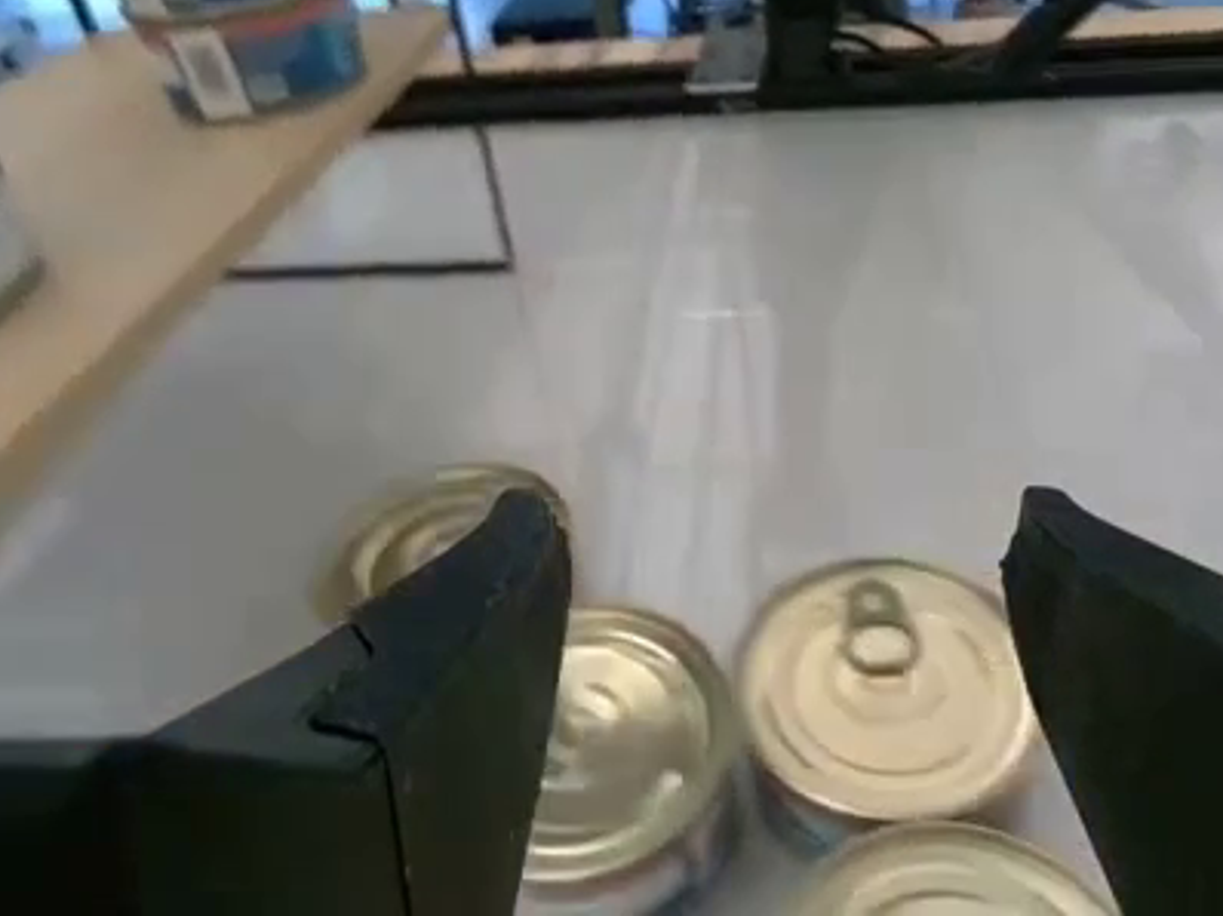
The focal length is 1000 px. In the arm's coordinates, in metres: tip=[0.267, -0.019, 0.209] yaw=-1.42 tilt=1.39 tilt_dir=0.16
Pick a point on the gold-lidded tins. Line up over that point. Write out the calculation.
Gold-lidded tins: at (883, 687)
Spot straight below the gripper: below the picture
Offset right in the picture ≈ 0.033 m
Offset up in the picture ≈ 0.109 m
Picture right, in the arm's axes = (cos(yaw), sin(yaw)) = (cos(-1.42), sin(-1.42)) = (0.150, -0.989)
Picture up, in the arm's axes = (-sin(yaw), cos(yaw)) = (0.989, 0.150)
Move = offset right × picture right + offset up × picture up = 0.033 × (0.150, -0.989) + 0.109 × (0.989, 0.150) = (0.113, -0.016) m
New position = tip + move = (0.267, -0.019) + (0.113, -0.016) = (0.380, -0.035) m
Length of the move = √(0.113² + (-0.016)²) = 0.114 m
Already lined up (within 0.02 m)? 0.114 ≥ 0.02, so no
